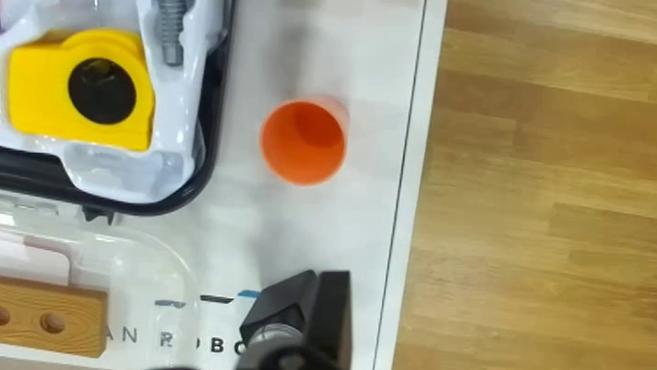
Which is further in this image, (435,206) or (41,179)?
(435,206)

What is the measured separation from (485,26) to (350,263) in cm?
18.7

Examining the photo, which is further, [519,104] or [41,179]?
[519,104]

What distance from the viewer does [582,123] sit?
45.6 cm

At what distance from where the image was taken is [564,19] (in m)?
0.440

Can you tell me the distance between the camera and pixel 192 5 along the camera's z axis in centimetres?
31.5

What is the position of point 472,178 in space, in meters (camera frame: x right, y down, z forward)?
(0.103, -0.005, 0.474)

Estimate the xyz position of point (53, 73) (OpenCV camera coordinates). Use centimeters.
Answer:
(-12.0, -4.9, 32.0)

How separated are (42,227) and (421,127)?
0.705 feet

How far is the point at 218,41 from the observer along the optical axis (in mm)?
326

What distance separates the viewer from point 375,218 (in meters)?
0.381

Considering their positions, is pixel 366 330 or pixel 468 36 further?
pixel 468 36

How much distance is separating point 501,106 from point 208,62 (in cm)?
21.7

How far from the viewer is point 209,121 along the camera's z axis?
13.63 inches

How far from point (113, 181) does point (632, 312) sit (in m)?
0.377

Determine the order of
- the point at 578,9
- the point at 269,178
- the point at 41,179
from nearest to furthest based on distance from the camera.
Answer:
the point at 41,179, the point at 269,178, the point at 578,9

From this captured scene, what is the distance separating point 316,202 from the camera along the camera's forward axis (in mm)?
381

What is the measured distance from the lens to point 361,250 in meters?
0.387

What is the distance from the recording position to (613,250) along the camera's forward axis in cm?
47.6

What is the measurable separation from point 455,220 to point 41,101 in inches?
10.97

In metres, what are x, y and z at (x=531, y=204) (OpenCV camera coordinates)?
(0.146, 0.014, 0.475)

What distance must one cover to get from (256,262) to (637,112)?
0.907ft

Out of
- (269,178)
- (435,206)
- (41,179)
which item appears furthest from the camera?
(435,206)
